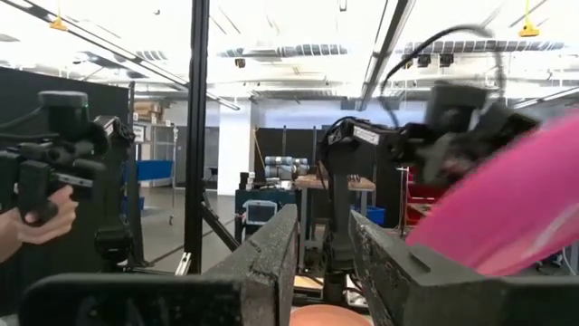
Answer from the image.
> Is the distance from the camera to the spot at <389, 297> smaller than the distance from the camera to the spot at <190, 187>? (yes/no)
yes
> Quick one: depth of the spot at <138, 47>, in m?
around 3.96 meters
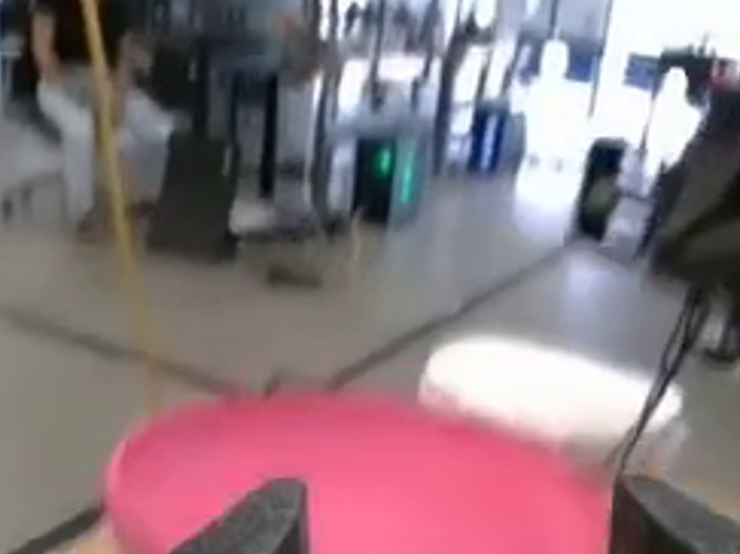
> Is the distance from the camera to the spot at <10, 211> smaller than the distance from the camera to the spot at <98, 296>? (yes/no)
no
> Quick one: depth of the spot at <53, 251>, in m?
around 3.99 meters
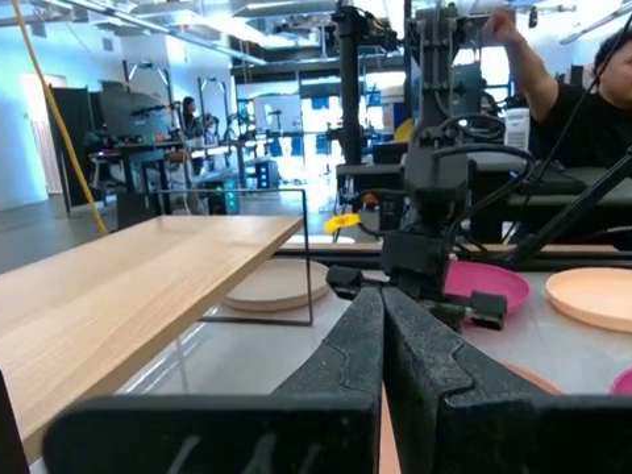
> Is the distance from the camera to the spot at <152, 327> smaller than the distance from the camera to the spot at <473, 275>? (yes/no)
yes
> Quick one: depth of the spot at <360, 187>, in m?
around 1.12 meters
